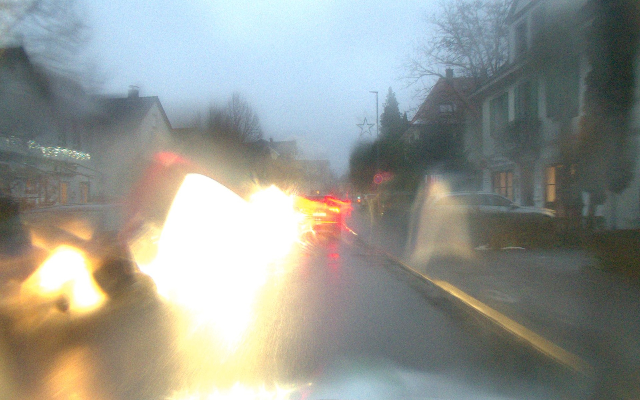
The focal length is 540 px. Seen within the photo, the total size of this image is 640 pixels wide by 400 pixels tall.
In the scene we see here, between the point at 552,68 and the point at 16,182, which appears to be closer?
the point at 552,68

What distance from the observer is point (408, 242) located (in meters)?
17.9

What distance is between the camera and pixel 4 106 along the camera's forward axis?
12785 mm

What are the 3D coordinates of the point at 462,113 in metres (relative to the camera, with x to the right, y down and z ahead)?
(8.34, -4.83, 32.60)

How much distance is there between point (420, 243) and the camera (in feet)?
54.2

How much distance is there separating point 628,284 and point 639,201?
31.4ft

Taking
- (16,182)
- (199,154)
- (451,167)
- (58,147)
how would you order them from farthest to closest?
1. (199,154)
2. (451,167)
3. (58,147)
4. (16,182)

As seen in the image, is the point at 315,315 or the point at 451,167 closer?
the point at 315,315

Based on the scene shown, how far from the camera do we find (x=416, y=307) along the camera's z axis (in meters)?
7.59

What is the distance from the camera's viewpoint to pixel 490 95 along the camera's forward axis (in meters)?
26.4

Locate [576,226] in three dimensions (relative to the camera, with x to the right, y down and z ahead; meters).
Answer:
(6.72, 0.75, 14.38)

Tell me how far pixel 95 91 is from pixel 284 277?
22.2 feet

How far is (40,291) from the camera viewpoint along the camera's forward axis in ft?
21.4

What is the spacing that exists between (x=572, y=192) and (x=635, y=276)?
7.90 meters

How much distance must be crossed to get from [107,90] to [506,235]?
10837 mm

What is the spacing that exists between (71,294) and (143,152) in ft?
148

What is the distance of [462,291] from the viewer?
8.41m

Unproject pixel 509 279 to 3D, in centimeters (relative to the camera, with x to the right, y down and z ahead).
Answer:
(316, 134, 921)

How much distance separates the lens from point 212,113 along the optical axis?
4773 centimetres

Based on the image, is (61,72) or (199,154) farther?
(199,154)

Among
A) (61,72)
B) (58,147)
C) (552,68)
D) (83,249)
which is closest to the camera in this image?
(83,249)

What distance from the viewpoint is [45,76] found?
11725mm

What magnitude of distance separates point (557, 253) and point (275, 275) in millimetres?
6760
